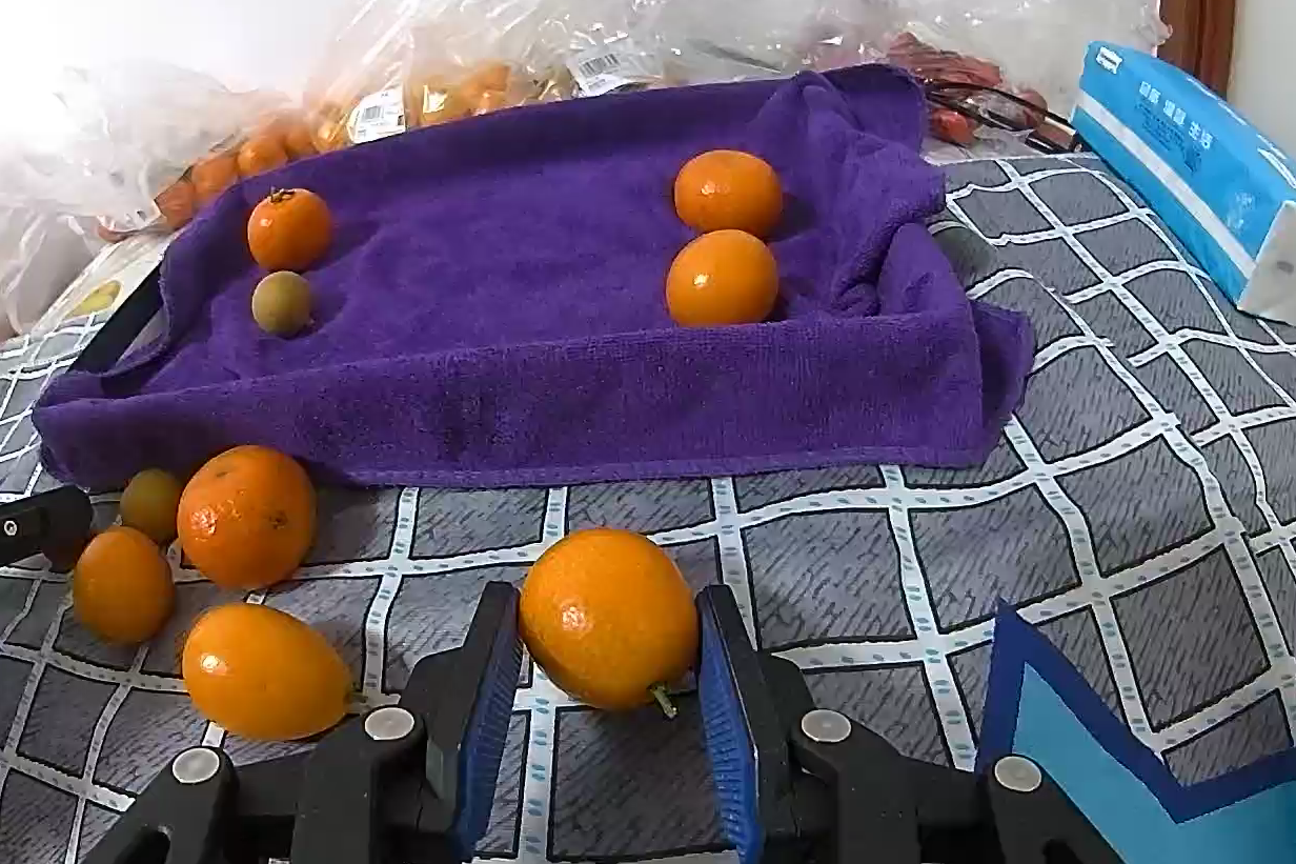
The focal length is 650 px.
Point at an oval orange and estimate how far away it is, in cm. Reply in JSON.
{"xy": [607, 617], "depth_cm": 10.1}
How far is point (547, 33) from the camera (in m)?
0.348
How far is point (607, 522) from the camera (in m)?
0.156
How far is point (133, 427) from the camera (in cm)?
17.2
